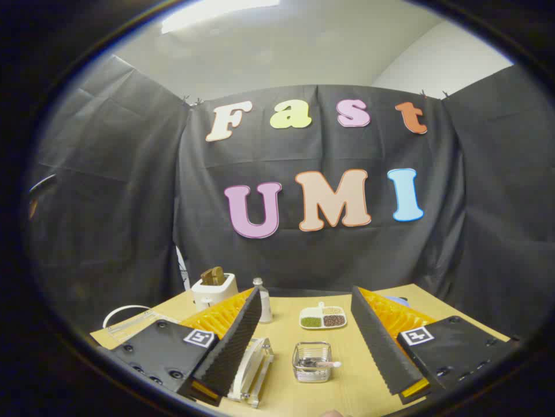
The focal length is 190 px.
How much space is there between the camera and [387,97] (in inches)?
32.15

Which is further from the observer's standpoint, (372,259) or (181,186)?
(181,186)

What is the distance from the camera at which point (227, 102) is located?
1057 mm

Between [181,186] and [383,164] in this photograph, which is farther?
[181,186]

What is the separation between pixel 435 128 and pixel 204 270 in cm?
160.3

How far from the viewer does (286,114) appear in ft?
3.106

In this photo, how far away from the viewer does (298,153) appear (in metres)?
0.892

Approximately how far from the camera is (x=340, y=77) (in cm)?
150.8

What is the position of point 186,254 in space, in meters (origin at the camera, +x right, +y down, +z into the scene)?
(-0.534, 0.289, 0.971)

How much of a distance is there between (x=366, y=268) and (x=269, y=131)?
928mm

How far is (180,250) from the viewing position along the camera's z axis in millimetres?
966

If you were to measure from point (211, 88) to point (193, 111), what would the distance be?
0.360 metres

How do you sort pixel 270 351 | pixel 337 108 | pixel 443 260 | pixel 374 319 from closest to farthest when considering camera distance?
pixel 374 319 → pixel 270 351 → pixel 443 260 → pixel 337 108

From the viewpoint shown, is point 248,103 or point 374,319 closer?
point 374,319

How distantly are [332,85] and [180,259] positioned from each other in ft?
4.913

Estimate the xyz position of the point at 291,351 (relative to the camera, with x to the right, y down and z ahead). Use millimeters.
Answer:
(14, 427, 357)

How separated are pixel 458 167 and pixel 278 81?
163.6cm

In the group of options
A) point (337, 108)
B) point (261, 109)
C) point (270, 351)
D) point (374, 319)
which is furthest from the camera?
point (261, 109)

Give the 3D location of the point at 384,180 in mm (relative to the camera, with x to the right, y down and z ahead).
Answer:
(492, -155, 777)

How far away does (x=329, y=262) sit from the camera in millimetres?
796

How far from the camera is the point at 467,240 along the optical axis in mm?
569

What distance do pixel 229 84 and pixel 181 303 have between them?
1.747 metres

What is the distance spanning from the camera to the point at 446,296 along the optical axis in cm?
60.3
